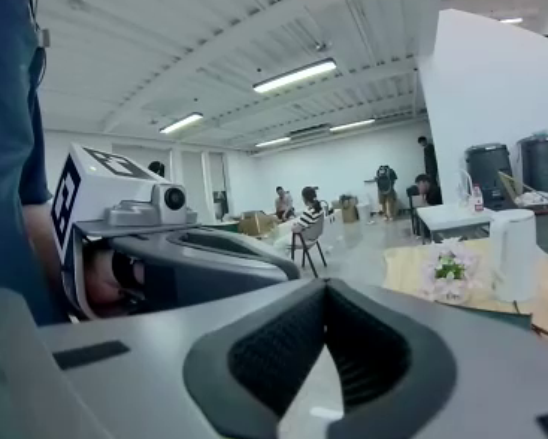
Q1. When you look at this picture and think about how far things are from the camera, which would you say is nearer, the point at (515, 91) or the point at (173, 156)?
Options: the point at (515, 91) | the point at (173, 156)
A1. the point at (515, 91)

Q2. Please give distance of the point at (293, 42) from the point at (372, 147).
Options: 3.45 m | 0.76 m | 1.62 m | 7.38 m
A2. 3.45 m

Q3. hey which is further back, the point at (372, 147) or the point at (493, 173)
Options: the point at (372, 147) | the point at (493, 173)
A3. the point at (372, 147)

Q4. Camera-to-point at (293, 42) range?
Options: 2.18 m | 8.32 m | 3.40 m | 5.32 m
A4. 2.18 m

Q5. closer to camera: the point at (115, 139) or the point at (250, 53)?
Options: the point at (250, 53) | the point at (115, 139)
A5. the point at (250, 53)

